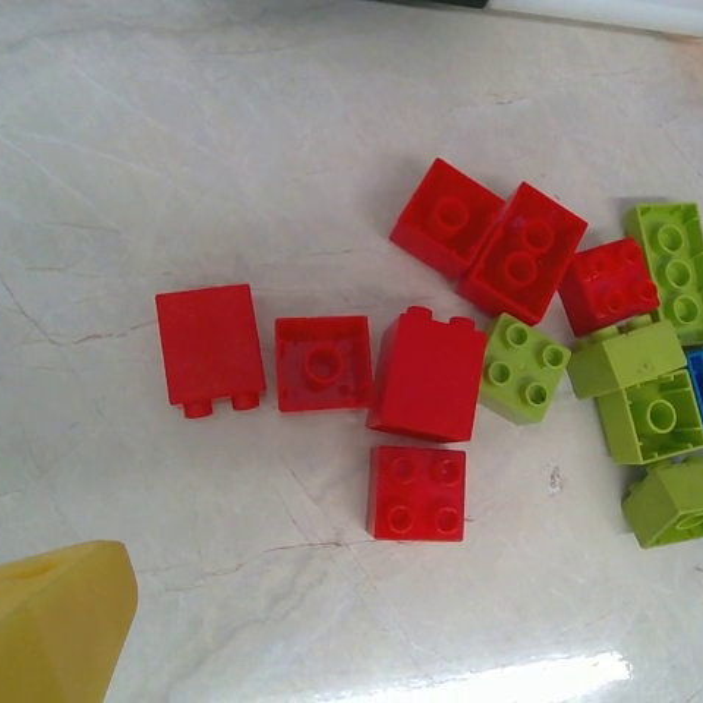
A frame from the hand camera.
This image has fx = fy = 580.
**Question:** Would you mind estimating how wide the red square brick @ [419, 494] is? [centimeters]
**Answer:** 3.3

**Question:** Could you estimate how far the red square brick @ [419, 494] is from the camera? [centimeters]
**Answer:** 19.8

